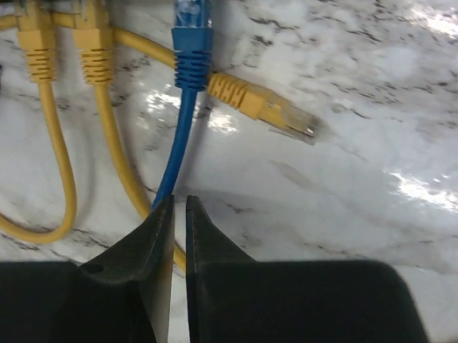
### What is the depth value of the yellow plug at pixel 256,101?
Around 12.1 centimeters.

### Please, the length of the yellow plug at pixel 256,101?
I'd put the yellow plug at pixel 256,101 at 4.5 centimeters.

